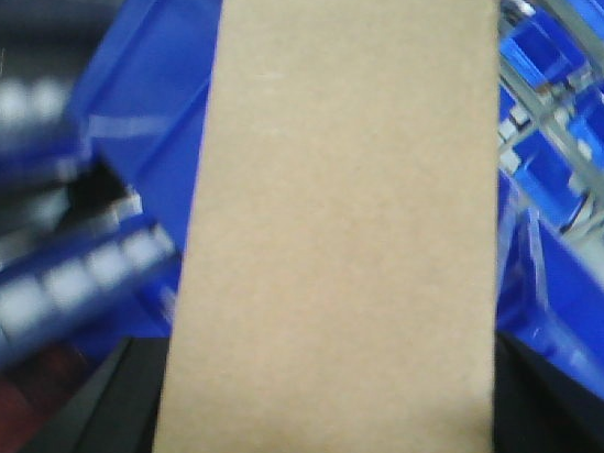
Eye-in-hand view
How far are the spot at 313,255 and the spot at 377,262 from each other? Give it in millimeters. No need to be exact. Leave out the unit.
11
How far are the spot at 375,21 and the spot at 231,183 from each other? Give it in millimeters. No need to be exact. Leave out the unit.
42
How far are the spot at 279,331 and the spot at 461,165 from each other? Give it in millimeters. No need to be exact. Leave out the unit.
43
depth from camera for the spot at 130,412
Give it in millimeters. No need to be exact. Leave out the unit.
88
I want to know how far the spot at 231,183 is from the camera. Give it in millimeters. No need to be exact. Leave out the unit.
100
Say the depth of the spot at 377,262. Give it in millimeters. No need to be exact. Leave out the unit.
94
